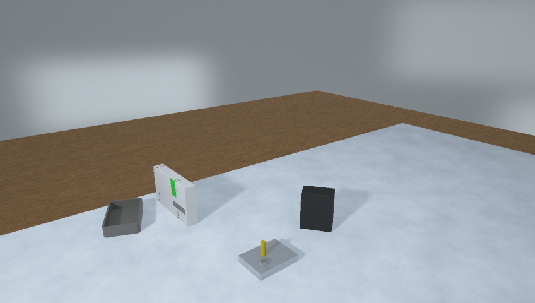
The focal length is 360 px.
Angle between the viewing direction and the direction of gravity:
70°
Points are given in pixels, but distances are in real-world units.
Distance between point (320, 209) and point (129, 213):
13.4 in
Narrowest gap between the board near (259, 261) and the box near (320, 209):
2.4 in
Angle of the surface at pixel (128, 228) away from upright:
0°
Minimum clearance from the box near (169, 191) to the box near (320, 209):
6.8 in
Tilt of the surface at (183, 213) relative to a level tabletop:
90°
